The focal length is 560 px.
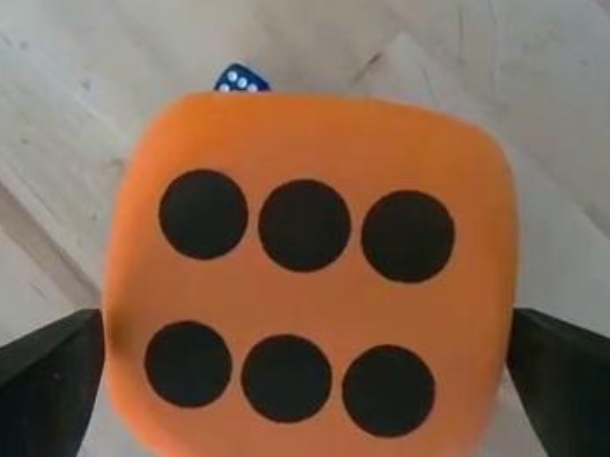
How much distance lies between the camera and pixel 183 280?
10.4cm

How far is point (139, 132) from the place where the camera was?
0.184 metres

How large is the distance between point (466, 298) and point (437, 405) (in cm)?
2.0

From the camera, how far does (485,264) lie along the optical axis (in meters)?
0.103

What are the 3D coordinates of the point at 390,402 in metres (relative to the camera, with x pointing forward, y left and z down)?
(0.103, -0.015, 0.031)

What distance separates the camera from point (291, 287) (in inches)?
4.06

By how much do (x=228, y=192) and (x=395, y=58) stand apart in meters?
0.101

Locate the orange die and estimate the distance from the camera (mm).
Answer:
[305, 296], 103 mm

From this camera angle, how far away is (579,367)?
0.296ft

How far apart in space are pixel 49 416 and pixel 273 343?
0.132 ft

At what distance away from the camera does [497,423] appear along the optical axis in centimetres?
18.6

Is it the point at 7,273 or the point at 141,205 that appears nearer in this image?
the point at 141,205

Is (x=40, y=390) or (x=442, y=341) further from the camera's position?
(x=442, y=341)

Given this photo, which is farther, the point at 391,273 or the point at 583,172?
the point at 583,172

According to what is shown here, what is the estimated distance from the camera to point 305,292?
10.3cm

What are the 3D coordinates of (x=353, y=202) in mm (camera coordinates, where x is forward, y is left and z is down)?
(103, -8, -5)

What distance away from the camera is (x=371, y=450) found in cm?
10.4

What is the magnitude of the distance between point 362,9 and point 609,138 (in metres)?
0.086
